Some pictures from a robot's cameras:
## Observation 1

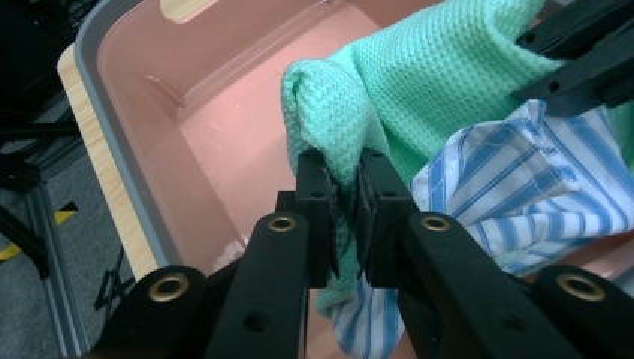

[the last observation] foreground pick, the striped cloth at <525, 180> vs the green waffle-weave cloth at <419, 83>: the striped cloth
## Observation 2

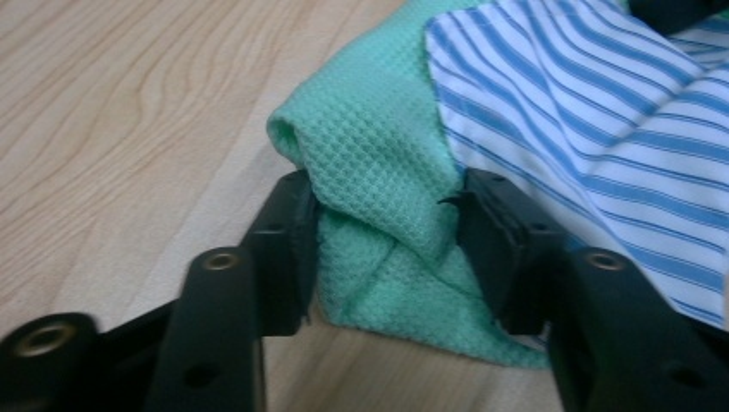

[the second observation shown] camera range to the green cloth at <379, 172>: 9.2 cm
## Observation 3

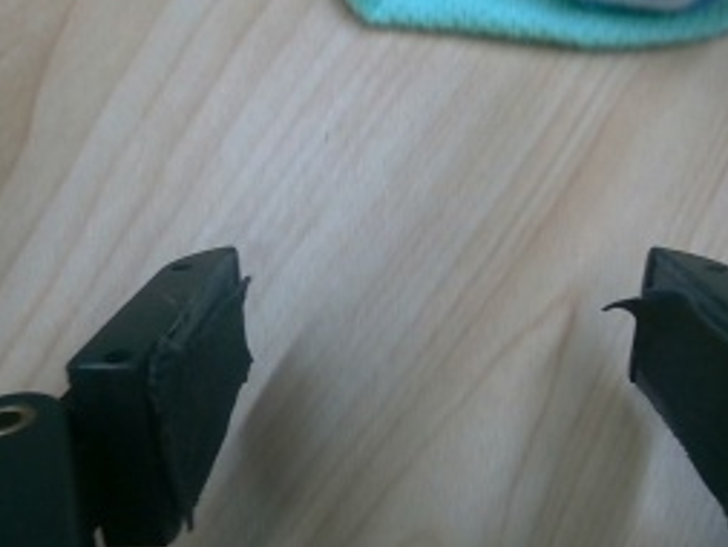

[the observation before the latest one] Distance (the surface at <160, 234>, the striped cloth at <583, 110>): 12.8 cm
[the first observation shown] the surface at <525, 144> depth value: 10.2 cm
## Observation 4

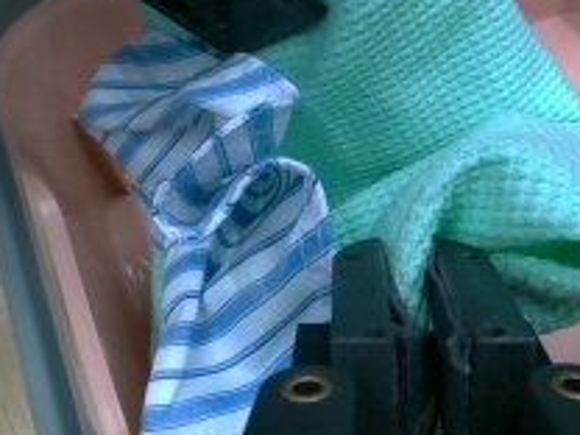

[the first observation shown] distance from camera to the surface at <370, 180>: 8.8 cm
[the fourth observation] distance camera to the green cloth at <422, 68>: 12.9 cm
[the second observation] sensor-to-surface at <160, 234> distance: 10.7 cm
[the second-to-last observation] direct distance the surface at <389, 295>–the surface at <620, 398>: 4.5 cm
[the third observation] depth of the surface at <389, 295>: 11.6 cm
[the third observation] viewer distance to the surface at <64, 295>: 12.1 cm
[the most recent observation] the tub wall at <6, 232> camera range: 13.4 cm
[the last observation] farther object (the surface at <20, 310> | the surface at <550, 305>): the surface at <20, 310>
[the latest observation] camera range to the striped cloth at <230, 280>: 10.6 cm
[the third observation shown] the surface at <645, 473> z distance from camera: 10.0 cm
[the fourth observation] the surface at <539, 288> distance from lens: 9.4 cm
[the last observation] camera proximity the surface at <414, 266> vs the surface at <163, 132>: the surface at <414, 266>
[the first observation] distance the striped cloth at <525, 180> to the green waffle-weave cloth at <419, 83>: 5.1 cm
